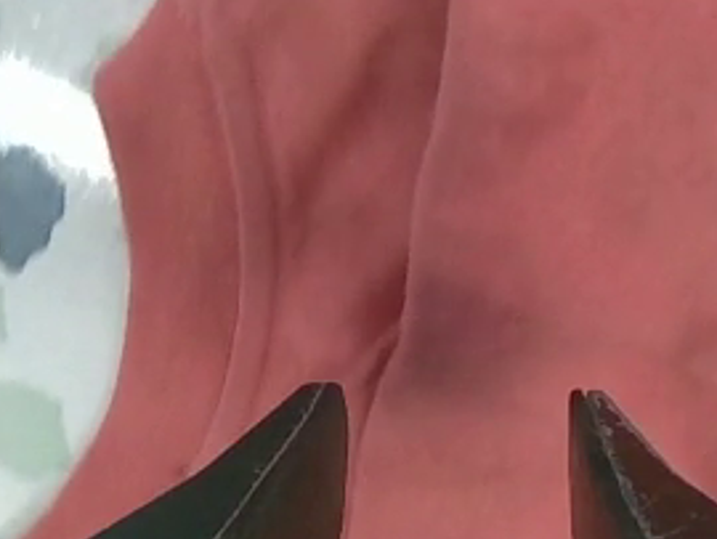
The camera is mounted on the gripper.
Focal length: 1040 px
farther from camera: the spot at 131,80 than the spot at 670,513? Answer in JSON.
Answer: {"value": true}
Is the spot at 707,468 nearer than 5 inches to the camera or not? Answer in JSON.
Answer: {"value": false}
What's the z-distance of the spot at 181,346 from the camera? Use inches. Answer in JSON.
Answer: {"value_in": 7.4}
How far does the camera sit from the spot at 189,381? Use inches. Answer in JSON.
Answer: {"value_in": 7.5}
How far does the camera sit from the spot at 566,277? Use inches. Answer in JSON.
Answer: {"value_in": 6.8}
What is the distance between the camera and the spot at 381,120? Use inches. Answer in JSON.
Answer: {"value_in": 6.8}
